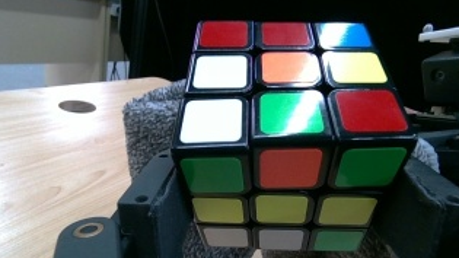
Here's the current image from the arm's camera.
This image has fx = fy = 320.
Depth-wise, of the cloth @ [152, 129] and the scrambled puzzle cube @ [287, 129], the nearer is the scrambled puzzle cube.
